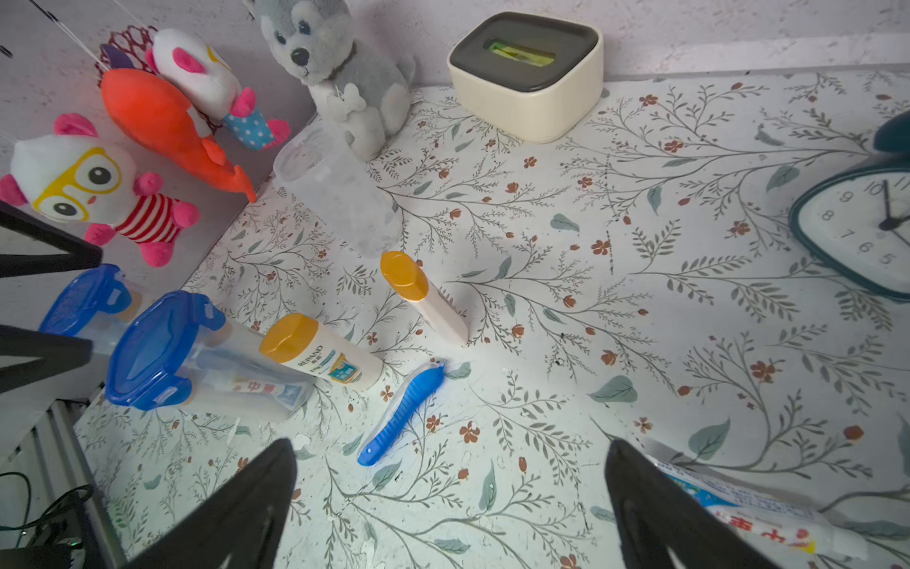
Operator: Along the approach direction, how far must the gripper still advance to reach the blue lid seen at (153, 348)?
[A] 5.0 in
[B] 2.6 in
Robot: [A]
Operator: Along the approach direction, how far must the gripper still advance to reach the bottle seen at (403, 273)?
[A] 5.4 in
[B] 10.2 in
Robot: [A]
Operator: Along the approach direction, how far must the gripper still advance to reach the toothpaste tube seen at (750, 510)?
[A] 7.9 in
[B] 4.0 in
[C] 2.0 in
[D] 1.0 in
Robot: [C]
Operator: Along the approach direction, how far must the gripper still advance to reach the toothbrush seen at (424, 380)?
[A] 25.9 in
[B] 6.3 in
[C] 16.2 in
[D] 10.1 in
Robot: [B]
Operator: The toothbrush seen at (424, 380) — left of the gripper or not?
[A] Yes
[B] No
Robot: [A]
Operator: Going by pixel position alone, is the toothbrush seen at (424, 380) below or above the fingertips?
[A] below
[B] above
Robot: [B]
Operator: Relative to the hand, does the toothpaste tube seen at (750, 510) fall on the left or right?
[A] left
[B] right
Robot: [B]
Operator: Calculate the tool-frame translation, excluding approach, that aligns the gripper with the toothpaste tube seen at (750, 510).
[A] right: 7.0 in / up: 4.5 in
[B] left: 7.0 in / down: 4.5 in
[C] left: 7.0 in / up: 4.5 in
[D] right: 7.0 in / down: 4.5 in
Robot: [D]
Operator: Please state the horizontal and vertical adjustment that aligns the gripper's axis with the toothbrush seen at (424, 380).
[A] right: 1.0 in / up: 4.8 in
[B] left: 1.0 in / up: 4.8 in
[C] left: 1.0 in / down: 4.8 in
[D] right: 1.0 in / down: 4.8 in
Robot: [C]
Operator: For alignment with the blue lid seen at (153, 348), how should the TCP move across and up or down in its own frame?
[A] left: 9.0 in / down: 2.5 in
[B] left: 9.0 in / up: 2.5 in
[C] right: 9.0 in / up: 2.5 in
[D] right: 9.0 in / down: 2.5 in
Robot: [A]
